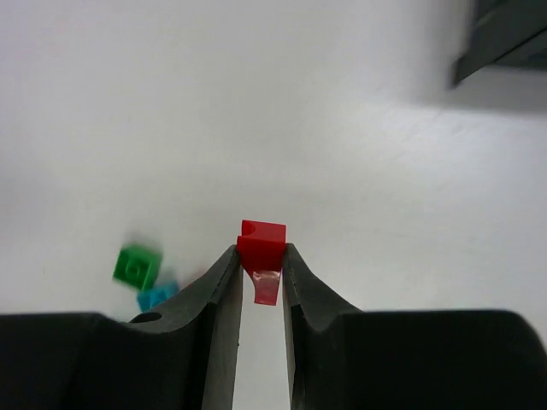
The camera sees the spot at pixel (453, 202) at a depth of twenty-seven centimetres.
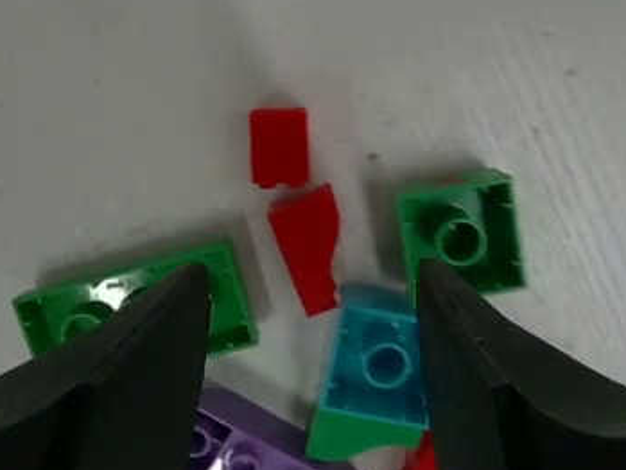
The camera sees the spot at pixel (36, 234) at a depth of twenty-one centimetres.
